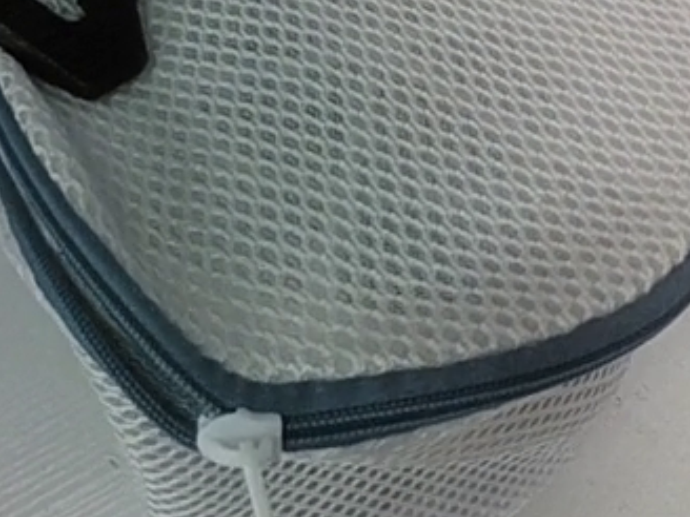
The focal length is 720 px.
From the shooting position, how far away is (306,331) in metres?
0.111

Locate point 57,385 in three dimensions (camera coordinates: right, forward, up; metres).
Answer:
(-0.101, 0.241, -0.046)

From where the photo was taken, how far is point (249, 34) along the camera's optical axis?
13.3 centimetres

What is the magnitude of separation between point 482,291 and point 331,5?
64mm

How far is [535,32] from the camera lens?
0.142 m

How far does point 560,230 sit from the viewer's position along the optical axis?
0.125 m

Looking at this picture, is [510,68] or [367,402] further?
[510,68]

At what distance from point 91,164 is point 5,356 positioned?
0.161 metres

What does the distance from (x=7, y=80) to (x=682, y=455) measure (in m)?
0.238

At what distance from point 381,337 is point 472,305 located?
16mm

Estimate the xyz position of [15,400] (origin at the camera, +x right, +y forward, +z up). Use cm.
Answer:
(-11.7, 23.7, -5.2)

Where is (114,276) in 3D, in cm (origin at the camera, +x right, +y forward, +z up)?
(-3.5, 10.6, -0.3)

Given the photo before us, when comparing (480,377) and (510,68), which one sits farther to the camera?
(510,68)

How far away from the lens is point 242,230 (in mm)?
117

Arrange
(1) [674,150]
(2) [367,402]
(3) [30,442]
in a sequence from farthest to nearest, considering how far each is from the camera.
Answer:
1. (3) [30,442]
2. (1) [674,150]
3. (2) [367,402]

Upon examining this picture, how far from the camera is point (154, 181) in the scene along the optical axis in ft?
0.387

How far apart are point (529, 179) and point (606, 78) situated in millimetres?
33

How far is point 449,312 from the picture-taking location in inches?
4.58

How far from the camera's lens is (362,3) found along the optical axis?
13.9 cm

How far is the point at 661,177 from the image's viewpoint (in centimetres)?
13.2

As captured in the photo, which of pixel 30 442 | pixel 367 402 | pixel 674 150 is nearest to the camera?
pixel 367 402

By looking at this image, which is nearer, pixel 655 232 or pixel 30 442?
pixel 655 232

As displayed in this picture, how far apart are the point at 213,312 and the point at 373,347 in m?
0.025
